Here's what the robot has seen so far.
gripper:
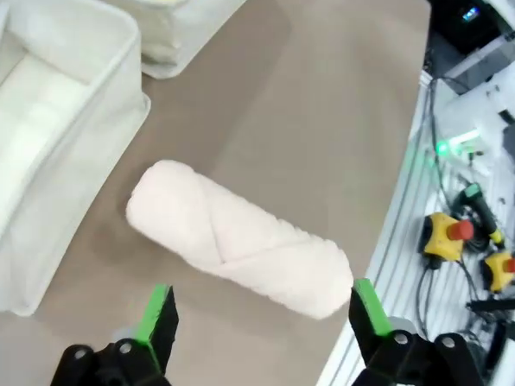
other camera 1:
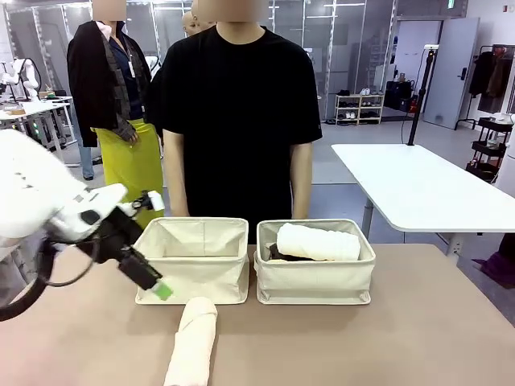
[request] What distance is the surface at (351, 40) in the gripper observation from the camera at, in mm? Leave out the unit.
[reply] 439
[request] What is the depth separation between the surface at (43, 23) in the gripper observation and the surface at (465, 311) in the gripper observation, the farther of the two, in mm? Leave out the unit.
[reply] 314
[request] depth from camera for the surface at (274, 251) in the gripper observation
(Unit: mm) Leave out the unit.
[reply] 266
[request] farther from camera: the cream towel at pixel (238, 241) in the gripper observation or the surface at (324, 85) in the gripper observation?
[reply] surface at (324, 85) in the gripper observation
